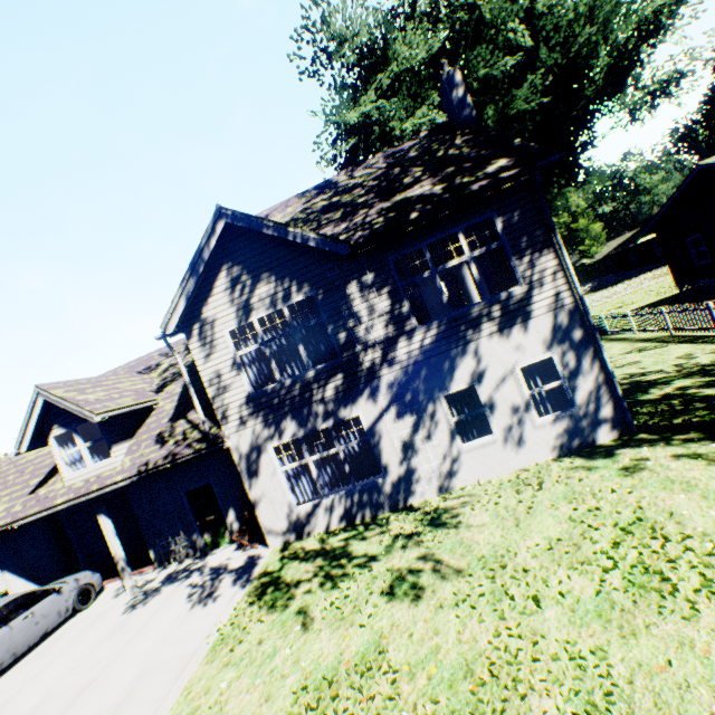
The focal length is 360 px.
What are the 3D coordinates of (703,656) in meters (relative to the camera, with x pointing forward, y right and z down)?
(3.74, 3.62, 3.12)

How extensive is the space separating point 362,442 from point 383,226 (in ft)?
19.4

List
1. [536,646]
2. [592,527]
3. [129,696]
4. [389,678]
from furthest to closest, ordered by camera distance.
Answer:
[129,696], [592,527], [389,678], [536,646]

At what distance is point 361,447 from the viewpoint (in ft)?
32.9

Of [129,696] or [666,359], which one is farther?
[666,359]

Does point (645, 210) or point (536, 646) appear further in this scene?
point (645, 210)

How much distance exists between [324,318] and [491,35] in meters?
35.0

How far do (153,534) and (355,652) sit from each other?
9.84 metres

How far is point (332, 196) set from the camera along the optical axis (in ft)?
42.2

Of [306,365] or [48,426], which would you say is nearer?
[306,365]

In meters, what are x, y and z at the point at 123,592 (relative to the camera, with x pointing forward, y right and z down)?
(11.42, -7.48, 7.51)

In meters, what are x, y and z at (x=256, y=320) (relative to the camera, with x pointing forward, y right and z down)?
(9.99, -2.83, -1.05)

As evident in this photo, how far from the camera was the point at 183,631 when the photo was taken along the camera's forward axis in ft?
26.0

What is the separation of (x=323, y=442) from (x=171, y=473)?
5.79 meters

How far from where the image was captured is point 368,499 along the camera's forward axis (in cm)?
985

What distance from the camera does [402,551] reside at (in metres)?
7.69

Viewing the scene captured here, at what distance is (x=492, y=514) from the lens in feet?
25.4

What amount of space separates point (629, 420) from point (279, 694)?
30.0ft

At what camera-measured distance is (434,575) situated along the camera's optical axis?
258 inches

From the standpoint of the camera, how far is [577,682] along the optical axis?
3963mm

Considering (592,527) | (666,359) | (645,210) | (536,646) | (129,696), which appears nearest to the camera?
(536,646)

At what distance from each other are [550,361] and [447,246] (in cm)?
1049

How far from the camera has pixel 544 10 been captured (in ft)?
105
